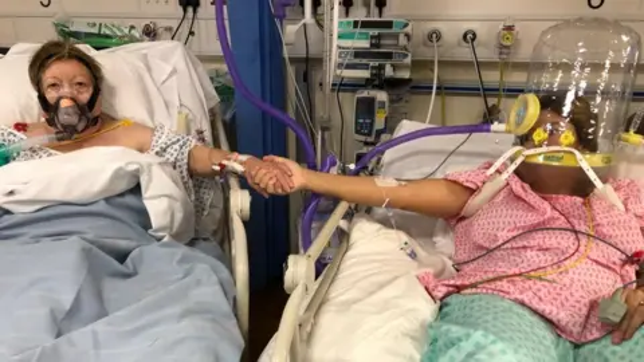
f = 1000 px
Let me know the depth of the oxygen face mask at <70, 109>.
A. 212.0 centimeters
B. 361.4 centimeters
B
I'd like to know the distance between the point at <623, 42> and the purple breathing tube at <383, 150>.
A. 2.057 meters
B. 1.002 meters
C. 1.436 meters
B
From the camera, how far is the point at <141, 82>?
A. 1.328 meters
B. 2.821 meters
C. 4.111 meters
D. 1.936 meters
C
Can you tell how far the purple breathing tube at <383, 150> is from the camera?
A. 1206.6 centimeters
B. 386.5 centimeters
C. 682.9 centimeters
B
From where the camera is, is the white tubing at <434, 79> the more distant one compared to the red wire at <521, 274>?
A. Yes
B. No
A
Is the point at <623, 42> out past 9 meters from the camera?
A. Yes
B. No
B
